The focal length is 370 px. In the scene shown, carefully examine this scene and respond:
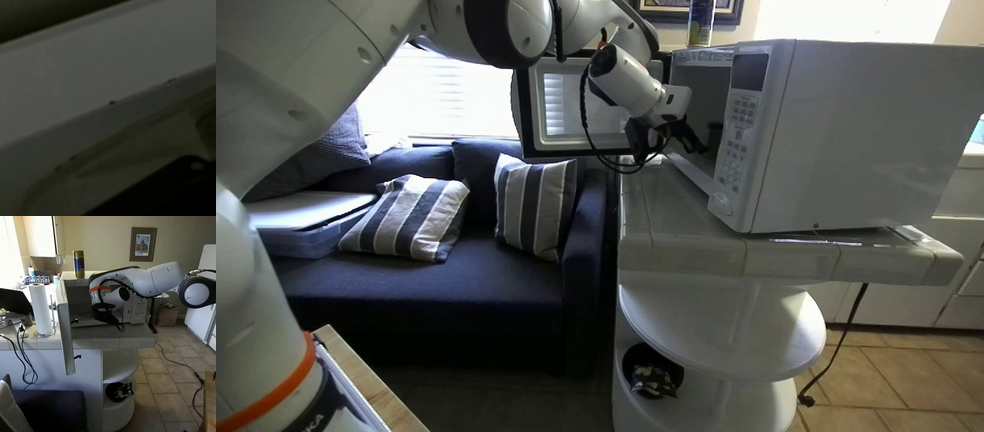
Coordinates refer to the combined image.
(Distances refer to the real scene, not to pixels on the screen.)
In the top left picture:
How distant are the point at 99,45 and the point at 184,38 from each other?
0.032 metres

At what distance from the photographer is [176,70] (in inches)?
5.32

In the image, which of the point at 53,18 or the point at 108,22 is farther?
the point at 53,18

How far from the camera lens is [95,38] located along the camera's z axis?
14.2 centimetres

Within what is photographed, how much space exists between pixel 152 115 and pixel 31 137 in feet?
0.174

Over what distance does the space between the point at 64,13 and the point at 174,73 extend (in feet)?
0.215

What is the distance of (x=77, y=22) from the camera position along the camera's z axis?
0.476ft

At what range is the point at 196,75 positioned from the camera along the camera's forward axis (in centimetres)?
13.9

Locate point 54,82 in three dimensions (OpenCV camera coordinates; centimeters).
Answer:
(-1.9, -0.9, 13.9)

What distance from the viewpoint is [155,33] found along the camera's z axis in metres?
0.140

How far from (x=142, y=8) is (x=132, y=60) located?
2.2cm

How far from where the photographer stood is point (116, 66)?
0.138 meters

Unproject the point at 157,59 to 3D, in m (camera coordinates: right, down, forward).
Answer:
(0.018, -0.018, 0.137)

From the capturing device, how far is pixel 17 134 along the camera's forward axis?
0.136 m

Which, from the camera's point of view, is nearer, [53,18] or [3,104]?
[3,104]

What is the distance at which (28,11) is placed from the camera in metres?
0.165
